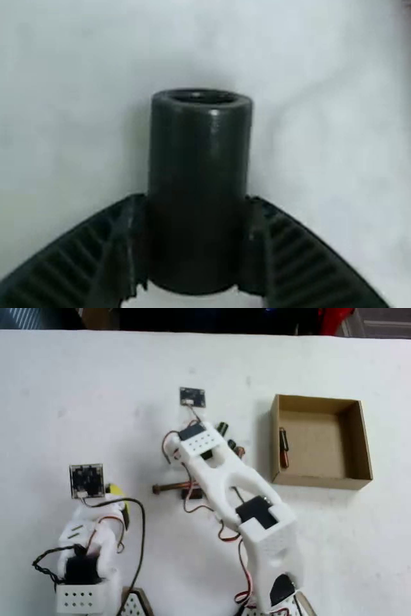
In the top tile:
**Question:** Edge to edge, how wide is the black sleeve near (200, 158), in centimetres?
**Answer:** 1.9

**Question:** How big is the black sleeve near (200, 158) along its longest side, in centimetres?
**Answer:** 4.1

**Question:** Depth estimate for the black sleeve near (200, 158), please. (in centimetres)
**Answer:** 11.9

